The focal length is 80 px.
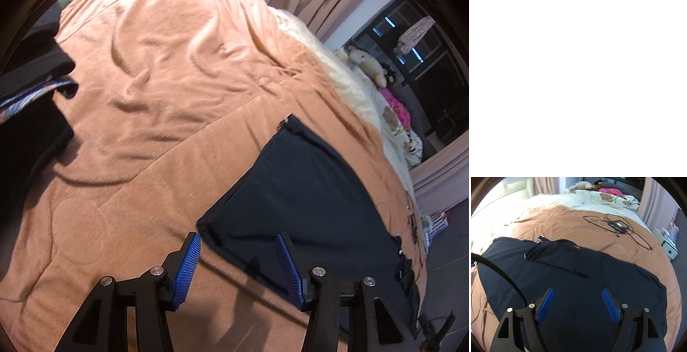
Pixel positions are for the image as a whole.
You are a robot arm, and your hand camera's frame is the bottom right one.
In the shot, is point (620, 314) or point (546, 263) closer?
point (620, 314)

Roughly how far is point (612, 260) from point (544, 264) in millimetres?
208

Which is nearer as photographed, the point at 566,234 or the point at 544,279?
the point at 544,279

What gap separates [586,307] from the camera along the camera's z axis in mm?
176

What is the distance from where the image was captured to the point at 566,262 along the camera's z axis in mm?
238

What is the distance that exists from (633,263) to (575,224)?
0.303m

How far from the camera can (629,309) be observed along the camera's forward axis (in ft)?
0.202

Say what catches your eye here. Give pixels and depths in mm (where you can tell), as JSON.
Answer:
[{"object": "cream duvet", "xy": [578, 201]}, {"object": "tangled black cable", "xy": [618, 226]}, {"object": "pants", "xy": [578, 279], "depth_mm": 215}]

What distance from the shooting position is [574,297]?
0.188 meters

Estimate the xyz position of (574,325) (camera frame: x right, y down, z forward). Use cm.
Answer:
(-0.7, 12.5, 15.2)

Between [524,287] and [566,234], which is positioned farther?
[566,234]

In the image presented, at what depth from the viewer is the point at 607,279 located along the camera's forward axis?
218 mm

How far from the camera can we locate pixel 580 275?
0.221 metres

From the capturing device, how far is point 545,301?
8.2cm

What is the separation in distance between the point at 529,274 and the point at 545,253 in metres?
0.083

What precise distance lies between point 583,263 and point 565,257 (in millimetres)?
59

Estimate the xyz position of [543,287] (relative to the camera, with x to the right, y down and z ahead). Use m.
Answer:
(-0.088, 0.049, 0.198)

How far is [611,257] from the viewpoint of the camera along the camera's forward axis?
0.847ft
